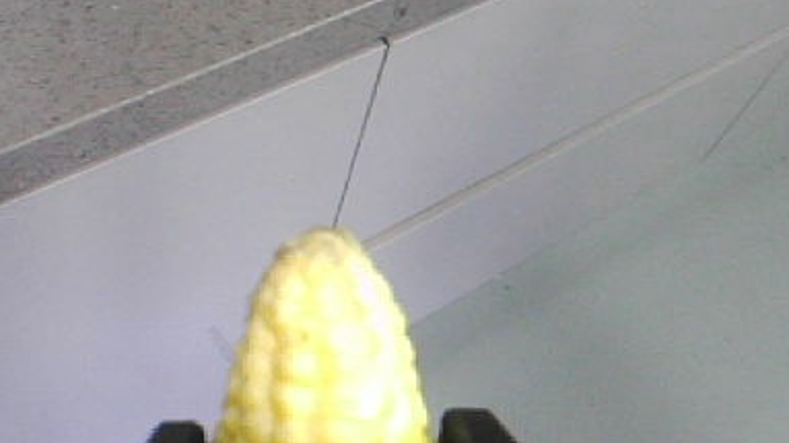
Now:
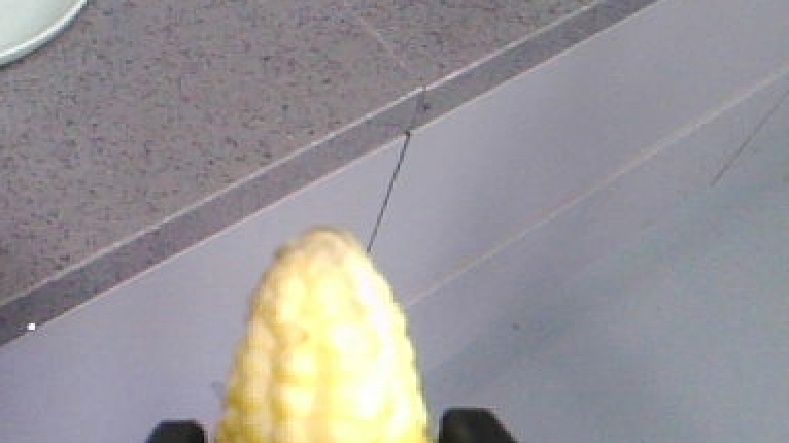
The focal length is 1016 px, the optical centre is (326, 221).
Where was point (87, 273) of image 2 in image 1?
[76, 136]
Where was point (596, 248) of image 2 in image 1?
[588, 209]
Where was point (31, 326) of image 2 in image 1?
[22, 184]
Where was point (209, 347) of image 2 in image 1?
[195, 244]
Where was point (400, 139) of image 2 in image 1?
[379, 48]
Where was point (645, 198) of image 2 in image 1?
[637, 161]
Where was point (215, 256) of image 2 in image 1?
[199, 143]
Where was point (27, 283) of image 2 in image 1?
[18, 138]
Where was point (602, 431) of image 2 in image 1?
[589, 392]
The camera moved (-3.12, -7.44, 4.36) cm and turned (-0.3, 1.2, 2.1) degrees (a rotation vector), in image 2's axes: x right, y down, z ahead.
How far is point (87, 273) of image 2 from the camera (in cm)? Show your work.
Same point in image 1: (76, 136)
Lens distortion: small
Without the rotation = (76, 136) rotated by (0.3, -1.2, -2.1) degrees = (50, 140)
Parallax in y = 140 - 273 = -133 px
Pixels from centre = 140 - 221 = -81 px
Depth = (focal length * move down - pixels from centre * move ahead) / parallax = (1016 * (-7.44) - (-81) * 4.36) / (-133) = (-7559.04 - (-353.16)) / (-133) = -7205.88 / (-133) = 54.2 cm
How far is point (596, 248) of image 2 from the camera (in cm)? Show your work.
Same point in image 1: (588, 209)
Lens distortion: small
Without the rotation = (588, 209) rotated by (0.3, -1.2, -2.1) degrees = (565, 195)
Parallax in y = 195 - 248 = -53 px
Pixels from centre = 195 - 221 = -26 px
Depth = (focal length * move down - pixels from centre * move ahead) / parallax = (1016 * (-7.44) - (-26) * 4.36) / (-53) = (-7559.04 - (-113.36)) / (-53) = -7445.68 / (-53) = 140.5 cm
